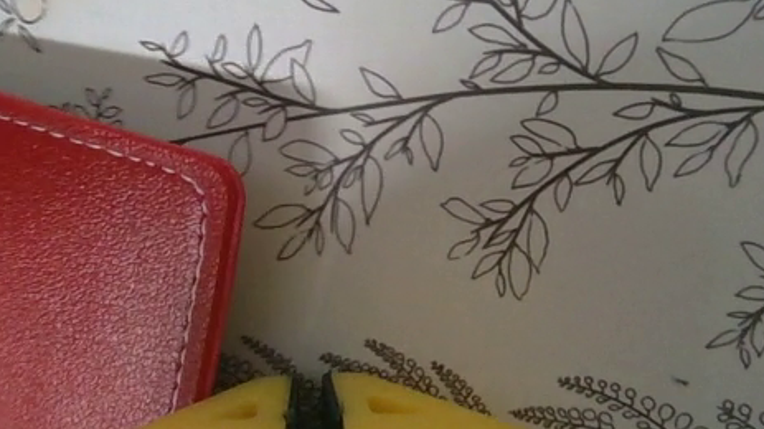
left or right for the red cover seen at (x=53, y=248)
A. left
B. right
A
vertical offset of the red cover from the tool axis in the tool frame?
A. up by 24 mm
B. down by 24 mm
A
